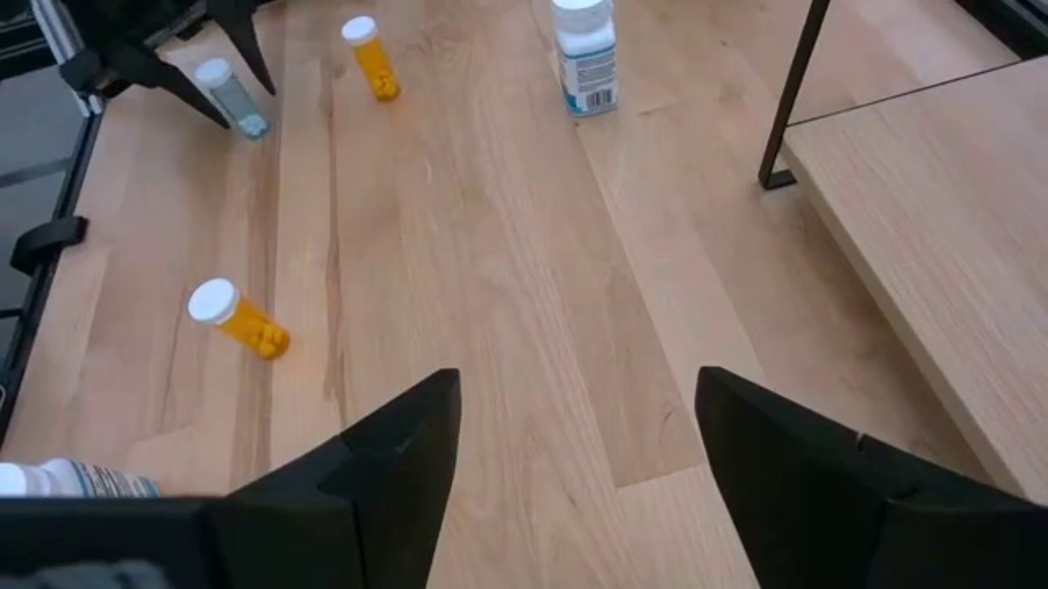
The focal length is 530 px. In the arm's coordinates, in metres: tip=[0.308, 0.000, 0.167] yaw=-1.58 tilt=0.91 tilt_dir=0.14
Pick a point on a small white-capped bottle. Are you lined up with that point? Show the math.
Small white-capped bottle: at (583, 23)
Where the gripper would land, going straight down: (616, 520)
Error right in the picture ≈ 0.004 m
Error up in the picture ≈ 0.286 m
Picture right, in the arm's axes = (cos(yaw), sin(yaw)) = (cos(-1.58), sin(-1.58)) = (-0.009, -1.000)
Picture up, in the arm's axes = (-sin(yaw), cos(yaw)) = (1.000, -0.009)
Move = error right × picture right + error up × picture up = 0.004 × (-0.009, -1.000) + 0.286 × (1.000, -0.009) = (0.286, -0.007) m
Target = tip + move = (0.308, 0.000) + (0.286, -0.007) = (0.594, -0.007) m
Distance to move = √(0.286² + (-0.007)²) = 0.286 m
Lined up (within 0.02 m)? 0.286 ≥ 0.02, so no
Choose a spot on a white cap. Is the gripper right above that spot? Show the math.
White cap: at (216, 295)
Where the gripper would land, going straight down: (616, 520)
Error right in the picture ≈ -0.207 m
Error up in the picture ≈ 0.110 m
Picture right, in the arm's axes = (cos(yaw), sin(yaw)) = (cos(-1.58), sin(-1.58)) = (-0.009, -1.000)
Picture up, in the arm's axes = (-sin(yaw), cos(yaw)) = (1.000, -0.009)
Move = error right × picture right + error up × picture up = -0.207 × (-0.009, -1.000) + 0.110 × (1.000, -0.009) = (0.112, 0.206) m
Target = tip + move = (0.308, 0.000) + (0.112, 0.206) = (0.420, 0.206) m
Distance to move = √(0.112² + 0.206²) = 0.234 m
Lined up (within 0.02 m)? 0.234 ≥ 0.02, so no
